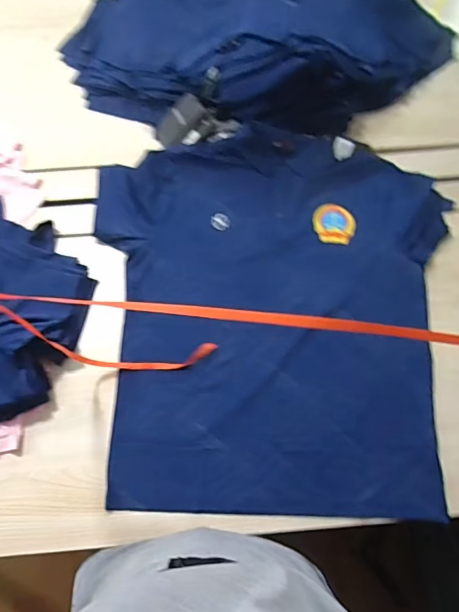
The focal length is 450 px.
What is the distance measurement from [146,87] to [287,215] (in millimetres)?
361

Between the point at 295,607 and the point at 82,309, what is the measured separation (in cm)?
56.0

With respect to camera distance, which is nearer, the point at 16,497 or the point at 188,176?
the point at 16,497

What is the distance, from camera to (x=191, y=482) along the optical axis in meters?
0.671

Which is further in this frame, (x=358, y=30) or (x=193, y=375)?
(x=358, y=30)

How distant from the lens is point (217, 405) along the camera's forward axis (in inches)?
27.92

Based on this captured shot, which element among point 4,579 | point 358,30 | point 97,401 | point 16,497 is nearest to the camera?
point 16,497

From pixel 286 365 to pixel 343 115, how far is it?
0.496 metres

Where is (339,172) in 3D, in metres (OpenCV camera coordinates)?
(0.208, -0.251, 0.893)

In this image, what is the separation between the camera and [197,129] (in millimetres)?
858

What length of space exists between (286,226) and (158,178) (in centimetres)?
25.1

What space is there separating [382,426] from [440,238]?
37.4 cm

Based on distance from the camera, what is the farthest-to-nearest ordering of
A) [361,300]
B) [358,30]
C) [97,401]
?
[358,30], [361,300], [97,401]

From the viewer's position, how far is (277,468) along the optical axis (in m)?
0.700

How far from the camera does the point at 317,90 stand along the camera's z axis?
875 millimetres

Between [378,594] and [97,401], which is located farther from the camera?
[378,594]

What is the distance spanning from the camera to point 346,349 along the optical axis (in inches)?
29.47

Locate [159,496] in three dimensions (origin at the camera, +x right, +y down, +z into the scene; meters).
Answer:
(-0.109, 0.295, 0.663)

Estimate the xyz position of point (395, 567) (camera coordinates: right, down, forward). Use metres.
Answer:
(0.485, 0.769, 1.280)

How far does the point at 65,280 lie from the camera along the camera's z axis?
751mm

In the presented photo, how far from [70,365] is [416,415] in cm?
57.5

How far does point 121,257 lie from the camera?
80.2 centimetres

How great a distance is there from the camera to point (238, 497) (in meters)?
0.680
